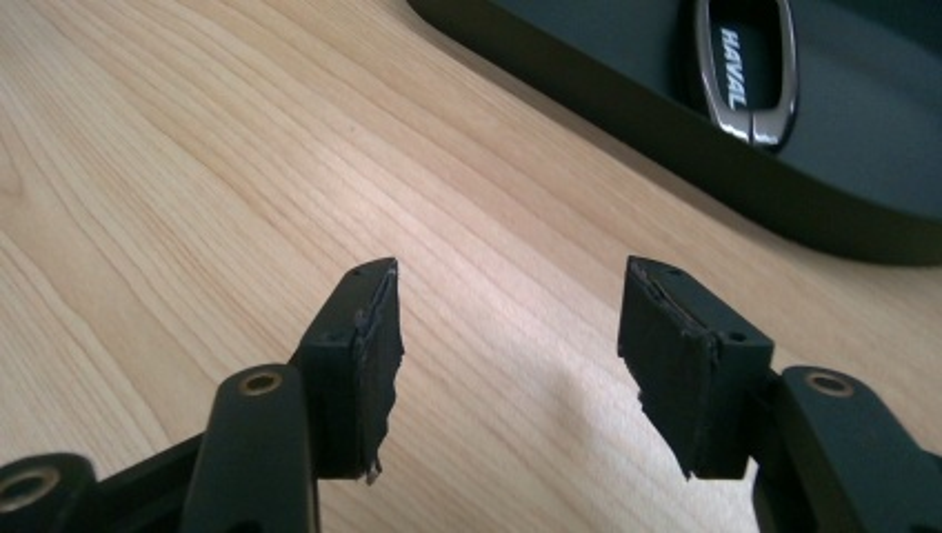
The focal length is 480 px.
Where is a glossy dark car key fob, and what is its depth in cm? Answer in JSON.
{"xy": [743, 65], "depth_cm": 17.7}
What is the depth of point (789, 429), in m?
0.063
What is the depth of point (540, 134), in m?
0.185
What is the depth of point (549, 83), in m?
0.186
